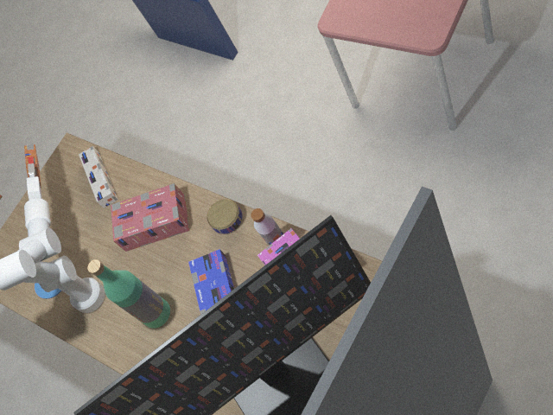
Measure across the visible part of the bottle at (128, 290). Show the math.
True size ≈ 7.5 cm
Edge pixels: (118, 305), (137, 278)
Size in the image = √((137 − 118)² + (305 − 278)²) = 33 px
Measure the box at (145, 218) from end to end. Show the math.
True size ≈ 19.2 cm
Edge pixels: (112, 229), (184, 206)
Size in the image = √((184 − 112)² + (229 − 206)²) = 76 px
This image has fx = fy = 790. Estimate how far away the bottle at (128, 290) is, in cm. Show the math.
Depth = focal length × true size / size in the image = 790 × 7.5 / 33 = 179.5 cm
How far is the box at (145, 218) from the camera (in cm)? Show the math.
Depth = focal length × true size / size in the image = 790 × 19.2 / 76 = 199.6 cm
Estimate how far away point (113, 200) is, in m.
2.131
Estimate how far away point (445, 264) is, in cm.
154.6
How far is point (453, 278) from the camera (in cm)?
162.5
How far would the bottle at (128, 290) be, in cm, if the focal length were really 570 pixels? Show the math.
Depth = focal length × true size / size in the image = 570 × 7.5 / 33 = 129.5 cm
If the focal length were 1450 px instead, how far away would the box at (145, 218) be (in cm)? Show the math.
Depth = focal length × true size / size in the image = 1450 × 19.2 / 76 = 366.3 cm
